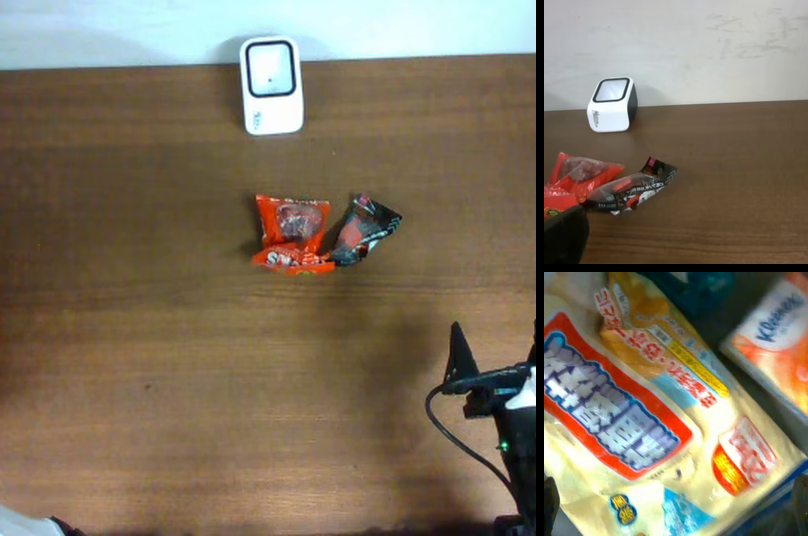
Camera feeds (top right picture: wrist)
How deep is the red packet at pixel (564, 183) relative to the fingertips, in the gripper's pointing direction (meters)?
0.19 meters

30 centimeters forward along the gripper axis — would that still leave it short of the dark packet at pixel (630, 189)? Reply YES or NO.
NO

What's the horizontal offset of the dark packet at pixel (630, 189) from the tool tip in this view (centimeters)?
Left: 10 centimeters

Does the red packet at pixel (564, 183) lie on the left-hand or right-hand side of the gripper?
Left

